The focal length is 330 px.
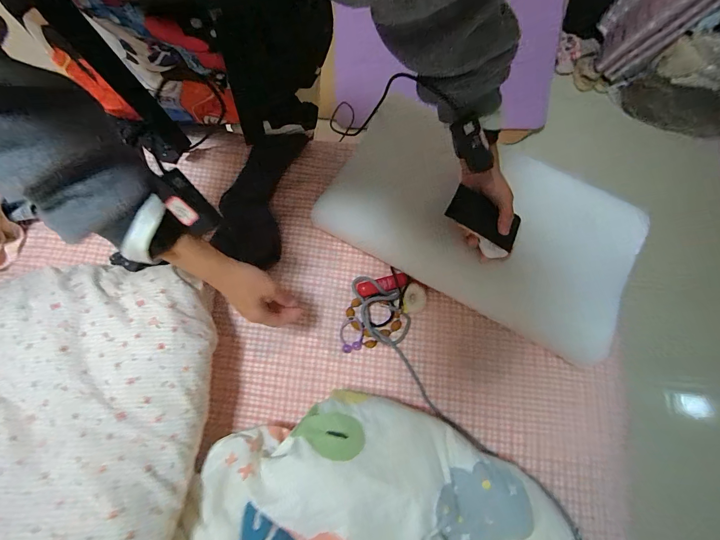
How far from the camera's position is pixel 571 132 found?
53.80 inches

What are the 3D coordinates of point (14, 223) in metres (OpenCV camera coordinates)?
(-0.612, -0.082, 0.583)

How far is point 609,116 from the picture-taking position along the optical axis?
4.186 feet

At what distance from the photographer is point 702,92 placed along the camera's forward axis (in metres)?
1.015

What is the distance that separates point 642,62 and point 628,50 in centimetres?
6.0

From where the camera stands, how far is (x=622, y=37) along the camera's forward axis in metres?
1.123

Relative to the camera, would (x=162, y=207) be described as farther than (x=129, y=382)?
No

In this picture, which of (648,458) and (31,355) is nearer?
(31,355)

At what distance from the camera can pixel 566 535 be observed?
0.436 metres

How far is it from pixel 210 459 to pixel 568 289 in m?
0.595

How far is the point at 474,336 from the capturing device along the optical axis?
56.1 cm

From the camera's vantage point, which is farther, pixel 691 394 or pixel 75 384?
pixel 691 394

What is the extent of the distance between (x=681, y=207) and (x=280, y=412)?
1.483 metres

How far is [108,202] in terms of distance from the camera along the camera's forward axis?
0.958ft

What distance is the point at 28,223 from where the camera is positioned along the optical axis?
1.944 ft

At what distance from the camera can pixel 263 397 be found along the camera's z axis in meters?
0.538

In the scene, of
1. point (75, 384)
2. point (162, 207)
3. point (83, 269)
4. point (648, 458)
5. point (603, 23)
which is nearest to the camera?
point (162, 207)

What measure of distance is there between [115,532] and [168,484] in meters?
0.058

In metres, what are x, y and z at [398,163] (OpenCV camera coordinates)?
(0.074, -0.203, 0.627)

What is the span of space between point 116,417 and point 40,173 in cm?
28.1

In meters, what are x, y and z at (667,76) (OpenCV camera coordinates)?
(1.000, -0.629, 1.069)

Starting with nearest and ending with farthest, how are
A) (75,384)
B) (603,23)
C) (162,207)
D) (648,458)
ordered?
(162,207) < (75,384) < (603,23) < (648,458)

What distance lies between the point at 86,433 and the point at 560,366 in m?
0.668
